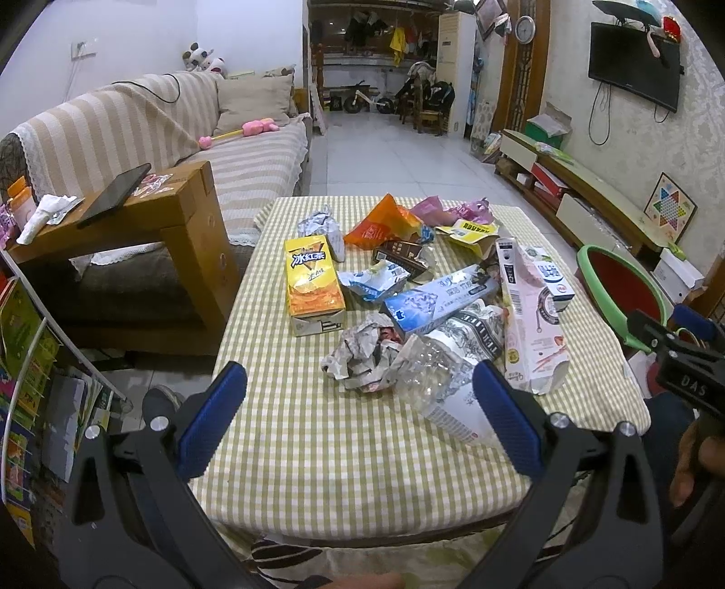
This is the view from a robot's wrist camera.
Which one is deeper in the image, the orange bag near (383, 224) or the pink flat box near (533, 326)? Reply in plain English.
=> Between the pink flat box near (533, 326) and the orange bag near (383, 224), the one lying at greater depth is the orange bag.
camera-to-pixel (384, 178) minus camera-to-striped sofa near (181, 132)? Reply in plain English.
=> From the viewpoint, pixel (384, 178) is farther than the striped sofa near (181, 132) by approximately 33.3 in.
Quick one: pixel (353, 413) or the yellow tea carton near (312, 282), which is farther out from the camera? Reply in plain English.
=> Of the yellow tea carton near (312, 282) and pixel (353, 413), the camera is farther from the yellow tea carton near (312, 282).
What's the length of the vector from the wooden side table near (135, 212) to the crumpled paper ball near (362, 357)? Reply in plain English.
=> The segment joining the wooden side table near (135, 212) and the crumpled paper ball near (362, 357) has a length of 11.9 in.
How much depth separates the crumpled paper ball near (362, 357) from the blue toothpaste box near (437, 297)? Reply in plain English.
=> The depth gap between the crumpled paper ball near (362, 357) and the farther blue toothpaste box near (437, 297) is 2.8 in.
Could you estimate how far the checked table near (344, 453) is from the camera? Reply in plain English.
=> The checked table near (344, 453) appears at a camera distance of 8.0 in.
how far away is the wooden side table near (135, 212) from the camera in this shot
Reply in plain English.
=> The wooden side table near (135, 212) has a depth from the camera of 9.4 in.
